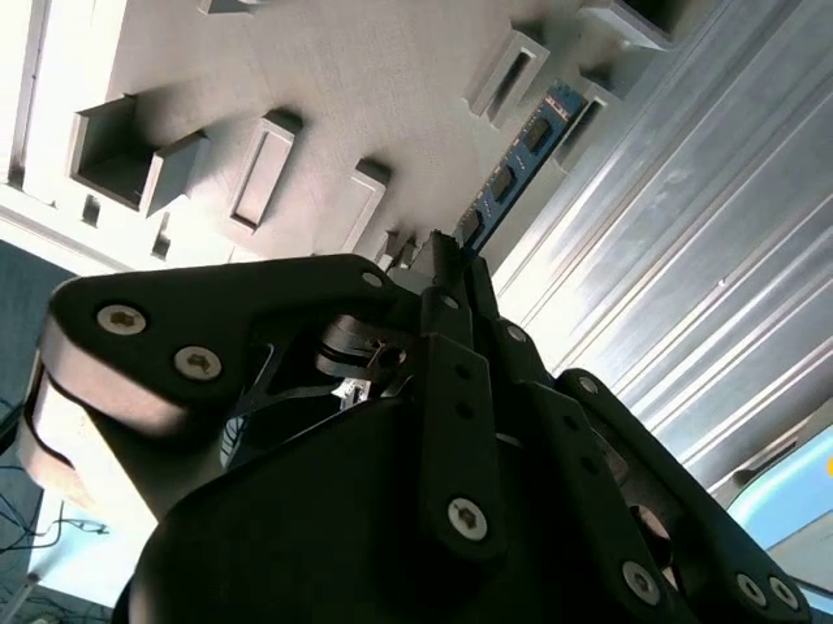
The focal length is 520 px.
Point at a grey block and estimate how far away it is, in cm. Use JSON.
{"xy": [504, 77], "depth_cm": 20.4}
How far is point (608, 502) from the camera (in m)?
0.080
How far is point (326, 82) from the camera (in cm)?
23.0
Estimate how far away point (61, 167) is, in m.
0.268
